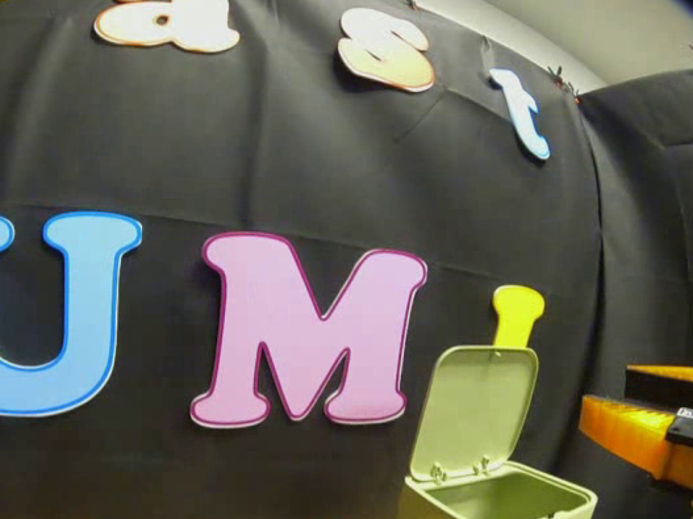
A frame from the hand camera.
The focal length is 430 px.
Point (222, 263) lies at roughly 54.5 cm from the camera.
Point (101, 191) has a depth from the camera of 47.7 cm.
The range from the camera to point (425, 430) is 49.1 cm.
